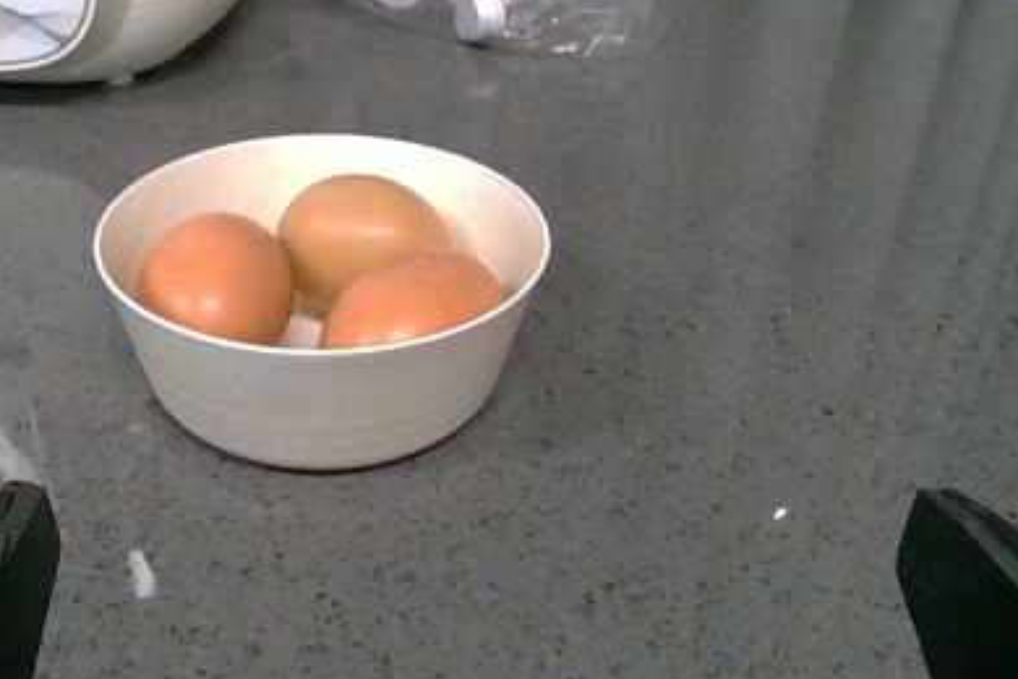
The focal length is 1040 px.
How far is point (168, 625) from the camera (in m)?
0.221
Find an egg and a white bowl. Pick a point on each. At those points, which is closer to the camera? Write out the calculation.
Egg: at (220, 275), depth ≈ 26.8 cm
White bowl: at (288, 406), depth ≈ 24.1 cm
Compare the depths: 24.1 < 26.8
Closer: white bowl
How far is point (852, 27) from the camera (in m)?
0.609
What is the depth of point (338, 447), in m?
0.251
